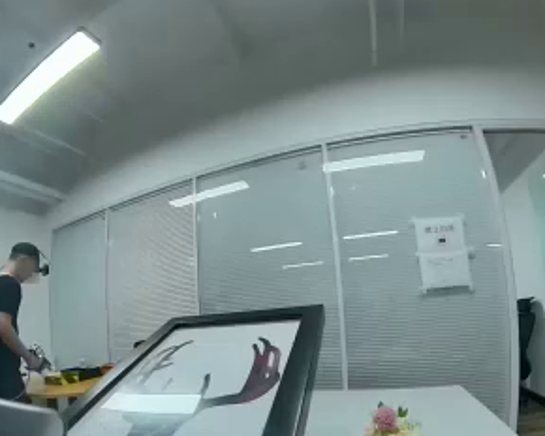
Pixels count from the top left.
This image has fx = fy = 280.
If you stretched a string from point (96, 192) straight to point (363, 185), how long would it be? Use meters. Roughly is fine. Straight line: 2.8 meters.
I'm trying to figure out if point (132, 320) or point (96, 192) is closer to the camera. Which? Pretty sure it's point (132, 320).
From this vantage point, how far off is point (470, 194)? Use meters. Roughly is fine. It's roughly 1.8 meters from the lens.
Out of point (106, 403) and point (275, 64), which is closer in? Pretty sure it's point (106, 403).
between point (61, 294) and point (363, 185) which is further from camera That's point (61, 294).
